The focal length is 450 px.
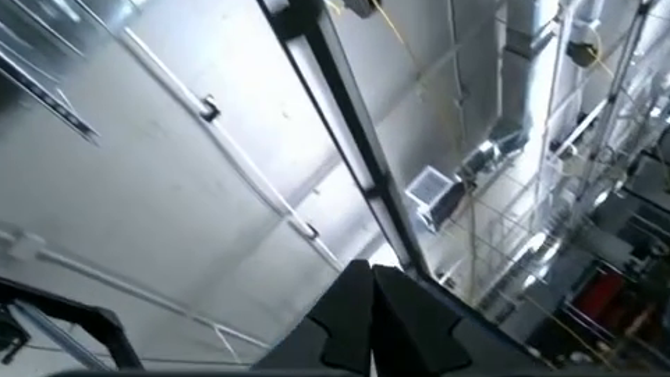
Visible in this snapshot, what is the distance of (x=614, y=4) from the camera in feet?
9.834

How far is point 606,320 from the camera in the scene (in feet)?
14.919

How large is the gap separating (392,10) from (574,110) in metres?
2.172

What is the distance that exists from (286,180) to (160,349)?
3.366ft

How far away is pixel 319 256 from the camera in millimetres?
2649

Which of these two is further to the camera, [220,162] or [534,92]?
[534,92]

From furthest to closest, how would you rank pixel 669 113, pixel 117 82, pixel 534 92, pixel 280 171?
1. pixel 669 113
2. pixel 534 92
3. pixel 280 171
4. pixel 117 82

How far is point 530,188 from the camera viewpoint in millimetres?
3992

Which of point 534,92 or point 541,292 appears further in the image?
point 541,292

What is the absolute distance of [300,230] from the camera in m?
2.405

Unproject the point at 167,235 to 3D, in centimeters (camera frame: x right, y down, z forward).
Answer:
(-69.6, 19.7, 186.4)

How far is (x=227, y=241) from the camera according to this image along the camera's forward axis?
2101mm

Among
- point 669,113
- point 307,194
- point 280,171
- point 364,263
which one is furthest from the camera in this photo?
point 669,113

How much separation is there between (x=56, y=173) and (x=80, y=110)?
22.5cm

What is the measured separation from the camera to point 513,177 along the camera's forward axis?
12.429 feet

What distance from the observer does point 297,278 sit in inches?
102.94

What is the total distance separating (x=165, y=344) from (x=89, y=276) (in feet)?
2.091

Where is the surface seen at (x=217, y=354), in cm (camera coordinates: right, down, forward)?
(-65.4, 92.6, 248.6)

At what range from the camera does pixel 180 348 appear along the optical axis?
2240mm

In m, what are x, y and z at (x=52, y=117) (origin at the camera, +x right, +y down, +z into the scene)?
(-0.854, -0.214, 1.350)

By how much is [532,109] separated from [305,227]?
1.840 m

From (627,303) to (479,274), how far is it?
1576 mm

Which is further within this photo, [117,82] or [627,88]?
[627,88]
